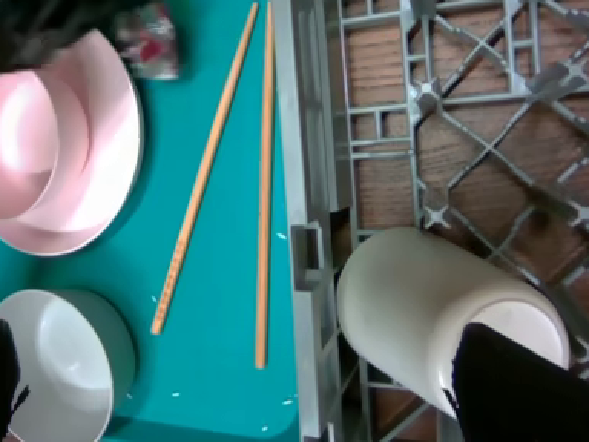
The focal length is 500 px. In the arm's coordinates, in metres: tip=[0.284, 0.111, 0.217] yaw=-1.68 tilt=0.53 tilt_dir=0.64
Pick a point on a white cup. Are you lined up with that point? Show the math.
White cup: pixel (445, 315)
Spot straight below the gripper: (372, 208)
Offset right in the picture ≈ 0.040 m
Offset up in the picture ≈ -0.024 m
Picture right, in the arm's axes = (cos(yaw), sin(yaw)) = (cos(-1.68), sin(-1.68)) = (-0.109, -0.994)
Picture up, in the arm's axes = (-sin(yaw), cos(yaw)) = (0.994, -0.109)
Move = offset right * picture right + offset up * picture up = 0.040 * (-0.109, -0.994) + (-0.024) * (0.994, -0.109) = (-0.028, -0.037) m
Target = tip + move = (0.284, 0.111) + (-0.028, -0.037) = (0.256, 0.074) m
Length of the move = sqrt((-0.028)^2 + (-0.037)^2) = 0.046 m
Lined up (within 0.02 m)? 0.046 >= 0.02, so no
